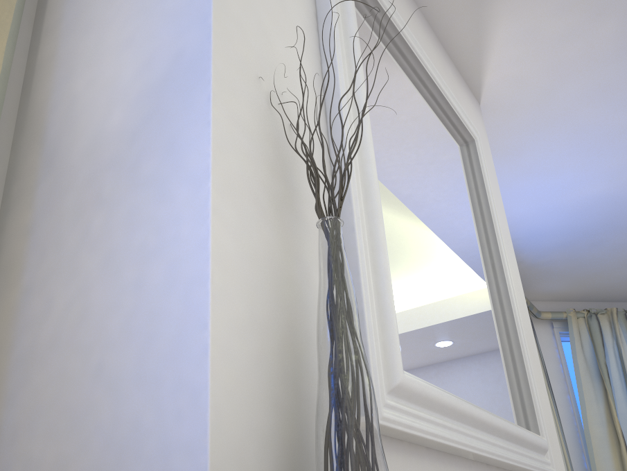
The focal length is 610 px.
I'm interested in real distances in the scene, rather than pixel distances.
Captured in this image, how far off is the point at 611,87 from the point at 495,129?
0.38m

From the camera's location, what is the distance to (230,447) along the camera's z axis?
51cm

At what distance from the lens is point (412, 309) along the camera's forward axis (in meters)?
0.94

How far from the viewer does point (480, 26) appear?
70.8 inches

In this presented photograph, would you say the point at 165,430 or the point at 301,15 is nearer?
the point at 165,430

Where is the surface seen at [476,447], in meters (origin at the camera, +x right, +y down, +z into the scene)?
(0.25, 0.32, 0.93)

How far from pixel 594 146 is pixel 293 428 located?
2.13 meters

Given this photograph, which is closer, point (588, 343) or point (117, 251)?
point (117, 251)

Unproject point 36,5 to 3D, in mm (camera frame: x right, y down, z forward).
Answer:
(-459, -380, 1033)

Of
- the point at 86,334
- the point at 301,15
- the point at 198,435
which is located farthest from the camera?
the point at 301,15

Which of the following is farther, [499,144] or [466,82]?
[499,144]

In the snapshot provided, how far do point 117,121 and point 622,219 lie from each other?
8.84 feet

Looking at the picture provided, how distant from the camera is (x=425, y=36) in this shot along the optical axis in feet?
5.52

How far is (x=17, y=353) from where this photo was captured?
2.26ft

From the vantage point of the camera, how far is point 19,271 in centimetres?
75

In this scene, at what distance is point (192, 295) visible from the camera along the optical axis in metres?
0.56

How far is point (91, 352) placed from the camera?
616mm

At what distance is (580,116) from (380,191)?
150 cm

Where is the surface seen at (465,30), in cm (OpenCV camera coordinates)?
(44, -59, 181)

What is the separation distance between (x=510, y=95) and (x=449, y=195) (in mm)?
883

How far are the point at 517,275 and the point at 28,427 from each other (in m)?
1.45

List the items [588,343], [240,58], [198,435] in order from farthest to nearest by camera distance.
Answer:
[588,343], [240,58], [198,435]

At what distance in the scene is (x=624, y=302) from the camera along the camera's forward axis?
3.81 metres
